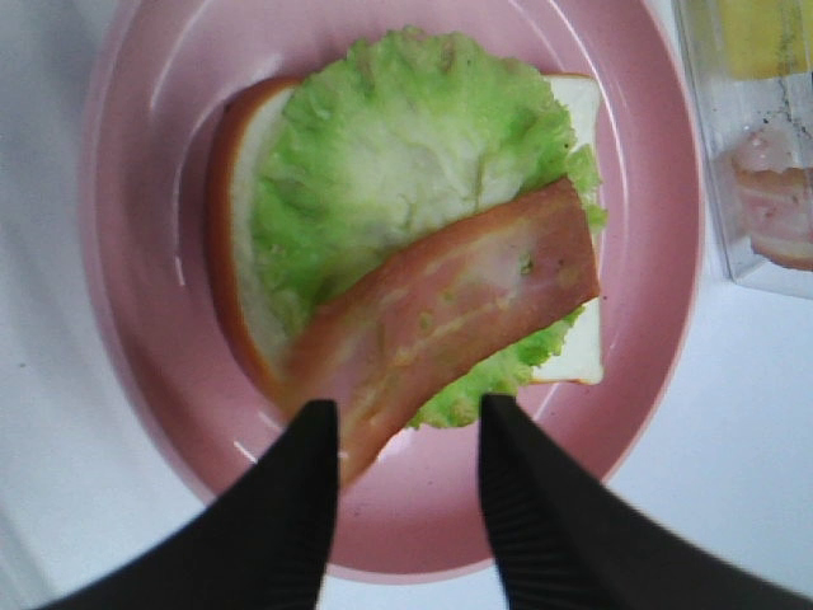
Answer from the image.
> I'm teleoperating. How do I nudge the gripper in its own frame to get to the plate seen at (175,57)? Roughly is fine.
Should be 6 cm to the left, 7 cm up and 7 cm forward.
